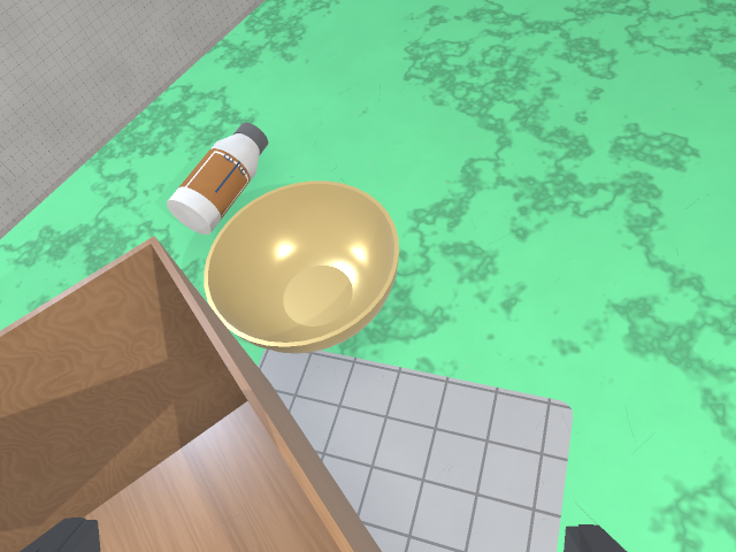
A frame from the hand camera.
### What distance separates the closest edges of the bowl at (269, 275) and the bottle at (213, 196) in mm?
51

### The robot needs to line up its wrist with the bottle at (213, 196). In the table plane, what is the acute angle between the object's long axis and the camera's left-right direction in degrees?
63

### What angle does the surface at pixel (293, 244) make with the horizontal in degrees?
46

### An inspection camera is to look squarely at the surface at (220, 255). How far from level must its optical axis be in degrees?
12

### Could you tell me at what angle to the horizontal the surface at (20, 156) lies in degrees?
90

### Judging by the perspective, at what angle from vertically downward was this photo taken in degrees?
34

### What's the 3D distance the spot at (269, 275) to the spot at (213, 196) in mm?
88

